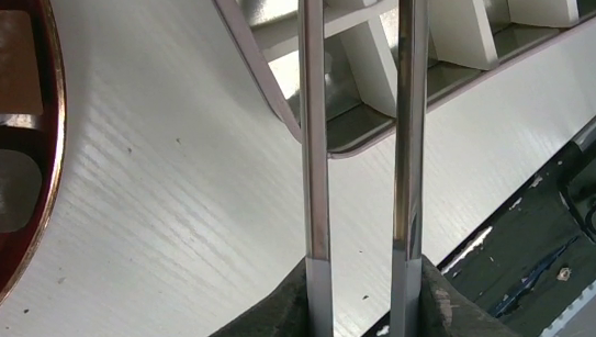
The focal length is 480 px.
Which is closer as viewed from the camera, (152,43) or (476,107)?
(152,43)

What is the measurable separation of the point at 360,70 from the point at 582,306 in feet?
0.888

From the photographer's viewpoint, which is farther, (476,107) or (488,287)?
(488,287)

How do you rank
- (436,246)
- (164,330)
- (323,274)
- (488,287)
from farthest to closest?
(488,287)
(436,246)
(164,330)
(323,274)

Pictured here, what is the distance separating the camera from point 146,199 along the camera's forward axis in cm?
23.2

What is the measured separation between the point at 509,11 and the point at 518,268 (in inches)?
6.67

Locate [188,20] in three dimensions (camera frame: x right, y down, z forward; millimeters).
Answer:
(-45, -62, 213)

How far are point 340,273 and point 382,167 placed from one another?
6.7 centimetres

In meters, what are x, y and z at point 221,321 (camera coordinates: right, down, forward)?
(-0.041, 0.083, 0.261)

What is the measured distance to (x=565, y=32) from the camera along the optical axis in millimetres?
202

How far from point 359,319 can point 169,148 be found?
15.0 centimetres

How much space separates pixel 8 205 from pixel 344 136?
0.439 ft

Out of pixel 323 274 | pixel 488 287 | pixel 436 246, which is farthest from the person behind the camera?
pixel 488 287

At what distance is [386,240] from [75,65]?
0.572ft

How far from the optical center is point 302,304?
101 millimetres

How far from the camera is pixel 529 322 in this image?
1.049ft

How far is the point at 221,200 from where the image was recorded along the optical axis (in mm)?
240

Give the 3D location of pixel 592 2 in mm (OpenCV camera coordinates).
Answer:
(138, -79, 210)

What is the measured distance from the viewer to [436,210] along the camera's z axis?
273 mm

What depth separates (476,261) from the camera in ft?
0.962

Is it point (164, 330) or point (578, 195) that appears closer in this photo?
point (164, 330)

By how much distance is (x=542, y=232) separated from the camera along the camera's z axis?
0.298 m

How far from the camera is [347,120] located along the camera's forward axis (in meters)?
0.225
